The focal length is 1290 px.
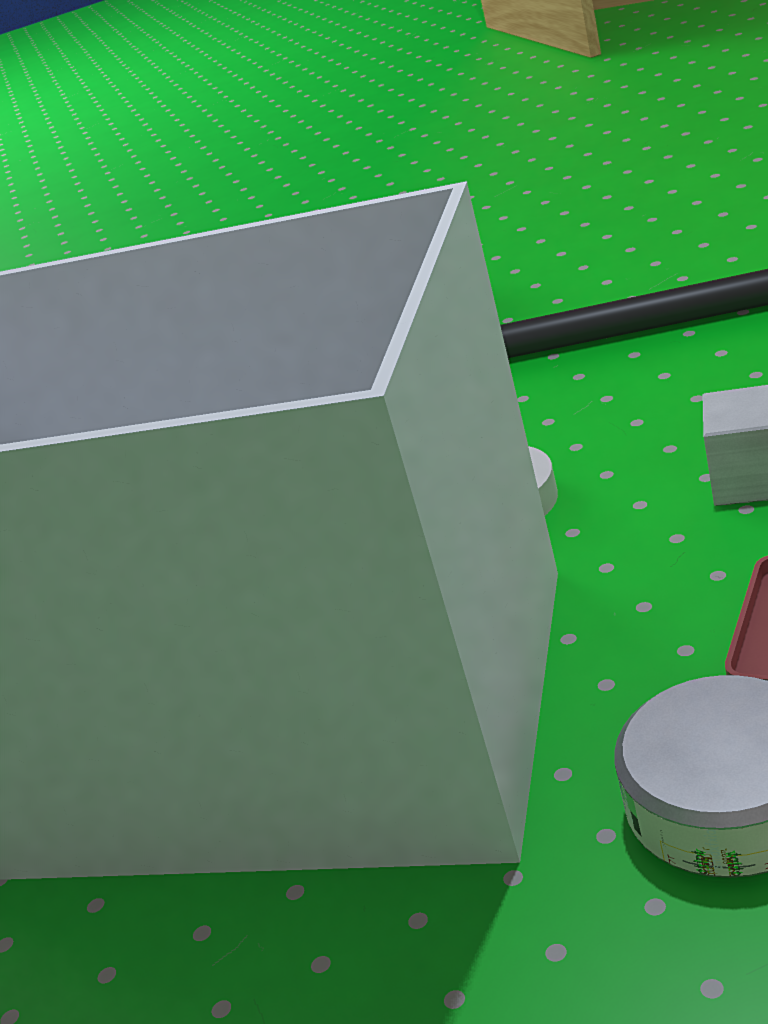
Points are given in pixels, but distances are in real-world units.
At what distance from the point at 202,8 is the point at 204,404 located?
2283 mm

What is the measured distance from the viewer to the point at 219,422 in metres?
0.44

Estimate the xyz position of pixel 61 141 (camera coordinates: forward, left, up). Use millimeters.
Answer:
(1950, 486, 559)

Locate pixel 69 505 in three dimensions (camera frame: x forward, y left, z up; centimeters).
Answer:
(47.0, 11.4, 0.2)

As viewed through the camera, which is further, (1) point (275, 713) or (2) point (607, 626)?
(2) point (607, 626)

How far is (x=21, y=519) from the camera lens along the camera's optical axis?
0.48 m

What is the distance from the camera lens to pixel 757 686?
530 millimetres

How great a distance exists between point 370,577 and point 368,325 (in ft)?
0.65

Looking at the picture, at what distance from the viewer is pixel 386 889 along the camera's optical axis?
537 millimetres

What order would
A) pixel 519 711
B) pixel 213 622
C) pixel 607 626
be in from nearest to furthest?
pixel 213 622, pixel 519 711, pixel 607 626

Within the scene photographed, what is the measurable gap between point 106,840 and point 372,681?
6.53 inches

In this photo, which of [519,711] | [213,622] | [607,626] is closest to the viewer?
[213,622]

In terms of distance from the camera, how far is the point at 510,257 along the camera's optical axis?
1090 mm

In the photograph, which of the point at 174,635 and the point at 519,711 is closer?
the point at 174,635

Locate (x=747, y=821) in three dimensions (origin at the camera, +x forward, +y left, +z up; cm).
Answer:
(47.6, -13.4, -11.4)

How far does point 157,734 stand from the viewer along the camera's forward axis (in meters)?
0.53

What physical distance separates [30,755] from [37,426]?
212 millimetres

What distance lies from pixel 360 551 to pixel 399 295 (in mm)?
196

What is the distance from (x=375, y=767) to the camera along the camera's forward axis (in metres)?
0.52

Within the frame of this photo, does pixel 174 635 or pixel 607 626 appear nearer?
pixel 174 635

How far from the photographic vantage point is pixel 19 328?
0.66 m

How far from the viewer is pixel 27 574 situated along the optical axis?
19.38 inches

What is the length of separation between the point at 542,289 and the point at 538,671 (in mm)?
478
